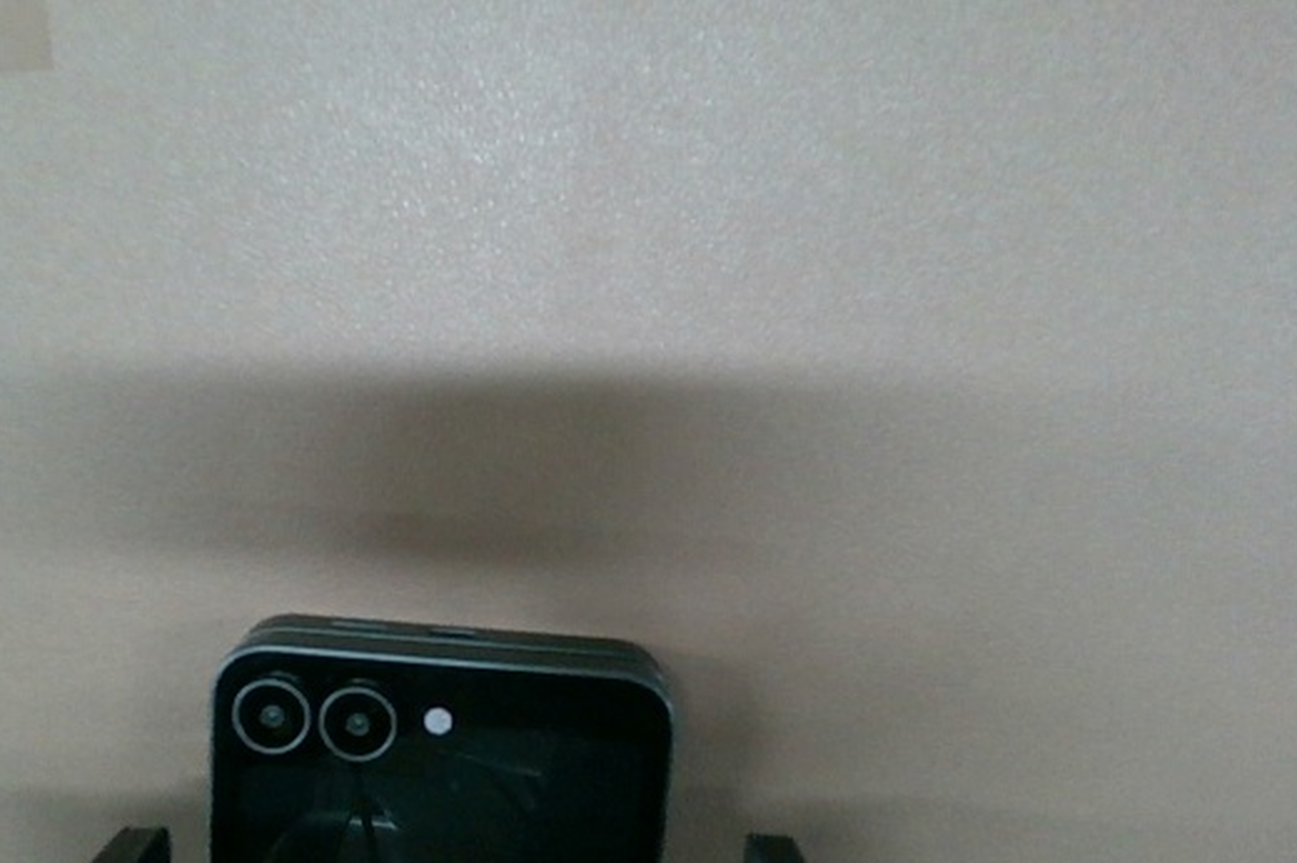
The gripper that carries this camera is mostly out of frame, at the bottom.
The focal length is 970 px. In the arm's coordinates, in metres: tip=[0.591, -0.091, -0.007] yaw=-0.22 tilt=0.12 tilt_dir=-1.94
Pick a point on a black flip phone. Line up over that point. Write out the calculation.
Black flip phone: pixel (440, 796)
Where the gripper would land: (460, 855)
Gap right in the picture ≈ -0.001 m
Gap up in the picture ≈ 0.021 m
Picture right, in the arm's axes = (cos(yaw), sin(yaw)) = (cos(-0.22), sin(-0.22)) = (0.976, -0.218)
Picture up, in the arm's axes = (-sin(yaw), cos(yaw)) = (0.218, 0.976)
Move = gap right × picture right + gap up × picture up = -0.001 × (0.976, -0.218) + 0.021 × (0.218, 0.976) = (0.004, 0.021) m
New position = tip + move = (0.591, -0.091) + (0.004, 0.021) = (0.595, -0.070) m
Length of the move = √(0.004² + 0.021²) = 0.021 m
Lined up before moving (within 0.02 m)? 0.021 ≥ 0.02, so no
